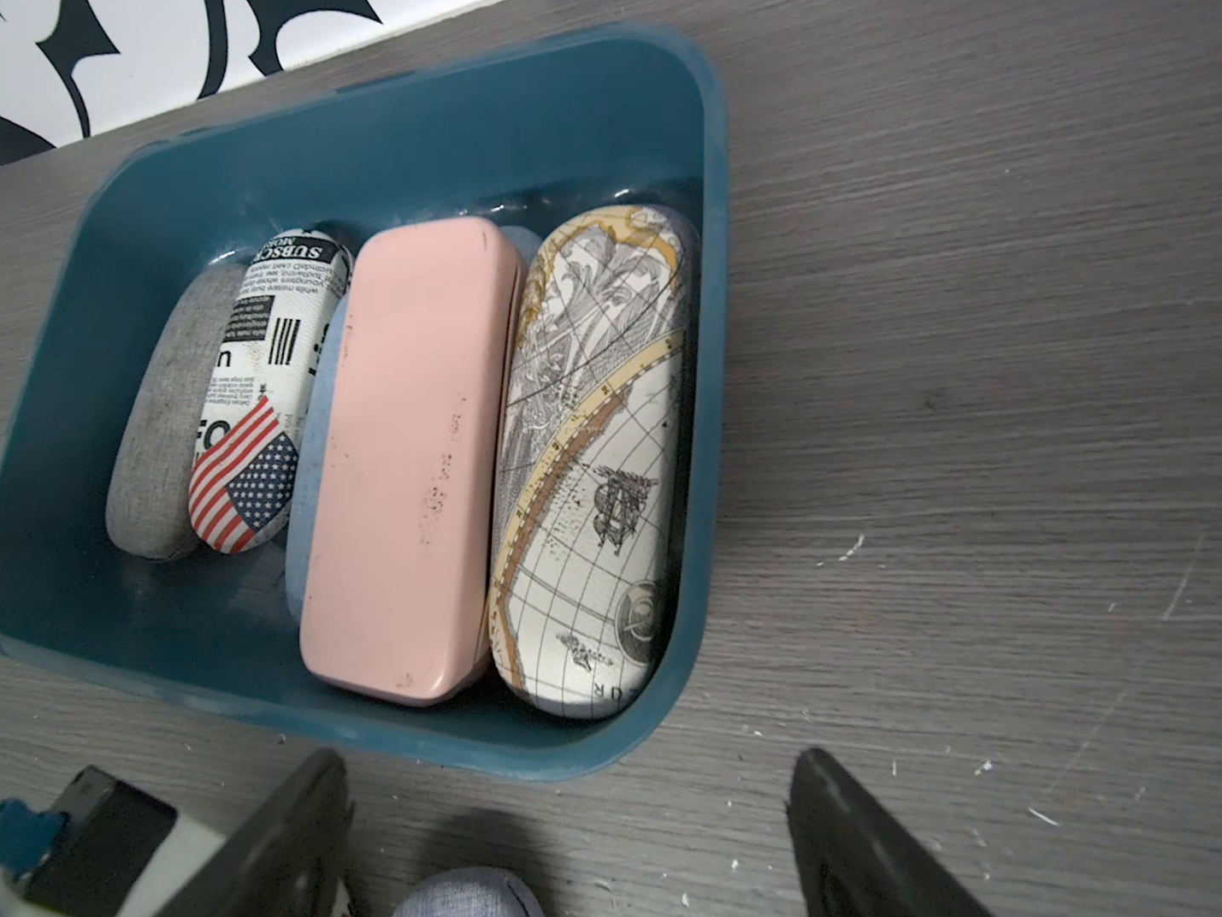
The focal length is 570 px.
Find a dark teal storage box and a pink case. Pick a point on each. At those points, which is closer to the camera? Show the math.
Dark teal storage box: at (570, 124), depth ≈ 25.0 cm
Pink case: at (394, 633), depth ≈ 19.6 cm
Depths: 19.6 < 25.0
Closer to the camera: pink case
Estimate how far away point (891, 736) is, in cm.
19.5
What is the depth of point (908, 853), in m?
0.069
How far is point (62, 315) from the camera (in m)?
0.303
